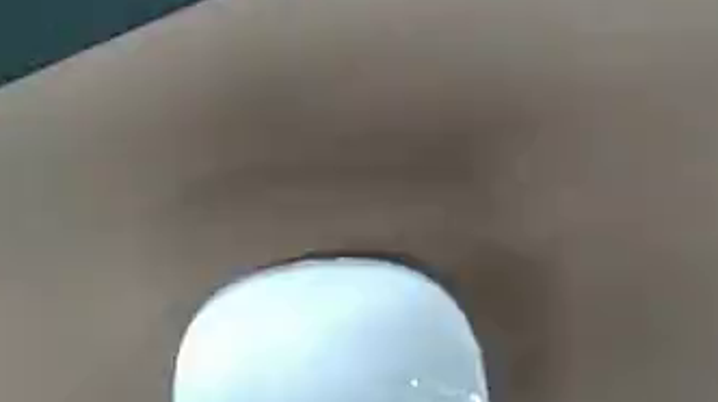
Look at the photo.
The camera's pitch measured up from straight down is 16°.
